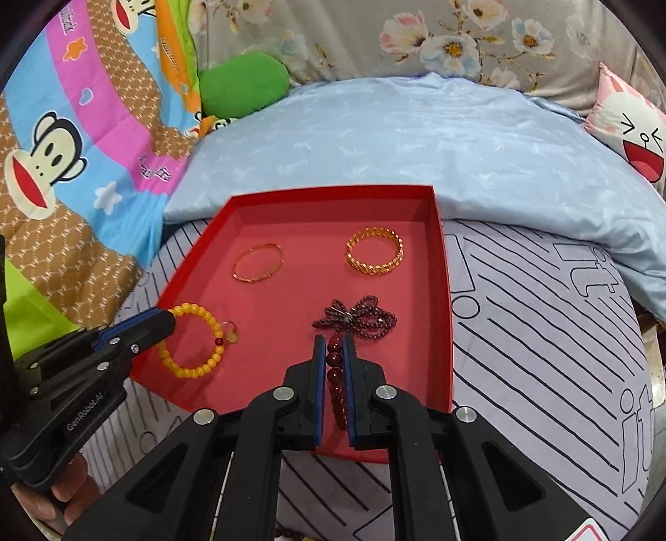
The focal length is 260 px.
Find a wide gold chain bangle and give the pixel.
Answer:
(374, 249)

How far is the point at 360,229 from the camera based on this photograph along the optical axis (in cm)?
27.6

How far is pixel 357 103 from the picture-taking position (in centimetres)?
55.2

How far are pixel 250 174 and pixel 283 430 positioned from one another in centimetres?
36.8

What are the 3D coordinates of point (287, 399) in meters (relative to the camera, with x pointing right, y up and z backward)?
(-0.014, -0.036, -0.071)

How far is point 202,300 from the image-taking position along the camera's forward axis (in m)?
0.253

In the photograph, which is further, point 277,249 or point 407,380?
point 277,249

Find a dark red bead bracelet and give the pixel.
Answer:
[335, 387]

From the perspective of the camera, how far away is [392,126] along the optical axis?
0.395 m

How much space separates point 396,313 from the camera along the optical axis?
0.674 ft

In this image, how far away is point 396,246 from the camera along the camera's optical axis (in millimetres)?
254

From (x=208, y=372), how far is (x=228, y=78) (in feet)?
3.062

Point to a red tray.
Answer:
(443, 291)

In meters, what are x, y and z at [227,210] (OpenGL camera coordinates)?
(-0.130, 0.085, -0.288)

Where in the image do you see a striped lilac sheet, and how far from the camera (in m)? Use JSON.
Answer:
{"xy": [541, 333], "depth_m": 0.162}

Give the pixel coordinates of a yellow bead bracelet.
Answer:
(195, 370)

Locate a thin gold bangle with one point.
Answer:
[258, 263]

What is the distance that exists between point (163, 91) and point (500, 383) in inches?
33.78

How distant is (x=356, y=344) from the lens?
195mm

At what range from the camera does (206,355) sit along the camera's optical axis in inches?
8.21

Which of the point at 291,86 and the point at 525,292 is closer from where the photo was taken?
the point at 525,292

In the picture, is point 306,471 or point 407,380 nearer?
point 306,471

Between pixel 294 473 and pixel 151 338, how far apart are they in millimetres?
127
